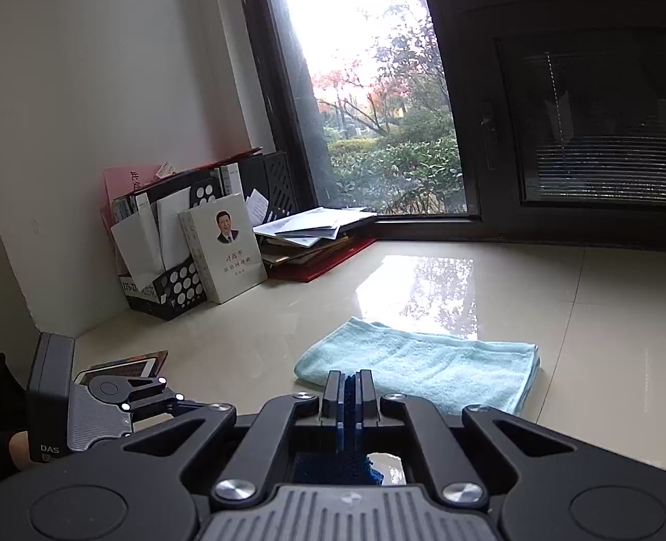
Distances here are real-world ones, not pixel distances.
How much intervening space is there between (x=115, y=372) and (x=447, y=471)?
0.741 meters

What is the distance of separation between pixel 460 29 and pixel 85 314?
122.8 centimetres

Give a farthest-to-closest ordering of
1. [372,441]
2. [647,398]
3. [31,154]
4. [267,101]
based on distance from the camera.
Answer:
[267,101] → [31,154] → [647,398] → [372,441]

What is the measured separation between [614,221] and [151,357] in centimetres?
101.3

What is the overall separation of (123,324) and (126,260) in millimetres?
254

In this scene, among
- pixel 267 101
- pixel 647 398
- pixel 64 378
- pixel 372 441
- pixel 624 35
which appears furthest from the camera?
pixel 267 101

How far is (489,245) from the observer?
0.897 metres

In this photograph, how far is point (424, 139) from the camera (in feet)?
3.226

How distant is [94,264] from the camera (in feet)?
3.102

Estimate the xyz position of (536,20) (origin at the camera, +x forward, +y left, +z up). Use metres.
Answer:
(0.618, -0.430, 0.549)

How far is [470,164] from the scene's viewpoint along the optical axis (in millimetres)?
875

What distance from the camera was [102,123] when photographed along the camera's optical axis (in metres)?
0.905

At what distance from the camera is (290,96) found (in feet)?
3.896

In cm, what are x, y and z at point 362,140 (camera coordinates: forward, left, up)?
(110.5, -8.7, 38.7)

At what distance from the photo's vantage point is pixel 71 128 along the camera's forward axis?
0.837m

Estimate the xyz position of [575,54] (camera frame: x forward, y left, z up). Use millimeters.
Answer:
(614, -515, 477)

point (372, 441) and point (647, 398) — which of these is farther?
point (647, 398)

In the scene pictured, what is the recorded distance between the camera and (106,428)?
0.259 m

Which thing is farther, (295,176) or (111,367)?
(295,176)

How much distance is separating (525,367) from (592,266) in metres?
0.401

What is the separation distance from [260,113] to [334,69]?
297 millimetres

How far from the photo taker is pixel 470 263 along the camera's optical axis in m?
0.818

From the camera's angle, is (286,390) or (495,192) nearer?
(286,390)
